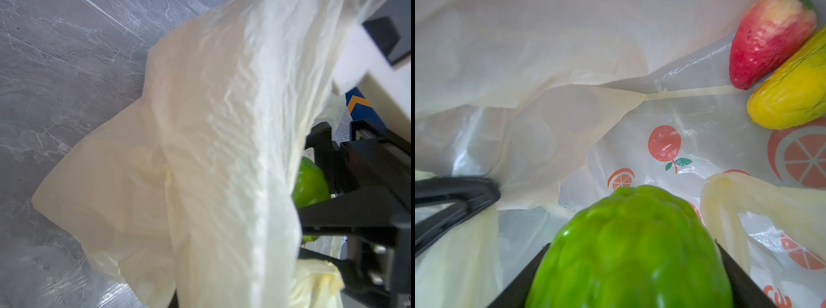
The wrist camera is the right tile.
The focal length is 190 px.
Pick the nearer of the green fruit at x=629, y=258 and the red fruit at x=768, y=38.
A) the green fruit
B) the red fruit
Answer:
A
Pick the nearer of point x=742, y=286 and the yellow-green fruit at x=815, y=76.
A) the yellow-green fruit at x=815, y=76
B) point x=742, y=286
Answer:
B
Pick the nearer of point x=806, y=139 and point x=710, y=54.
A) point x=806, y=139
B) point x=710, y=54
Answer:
A
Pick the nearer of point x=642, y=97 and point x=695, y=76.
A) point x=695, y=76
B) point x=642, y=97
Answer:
A
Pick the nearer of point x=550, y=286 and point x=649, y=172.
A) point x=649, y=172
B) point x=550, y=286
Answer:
B
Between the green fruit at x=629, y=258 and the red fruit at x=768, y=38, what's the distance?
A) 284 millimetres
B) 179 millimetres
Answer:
B
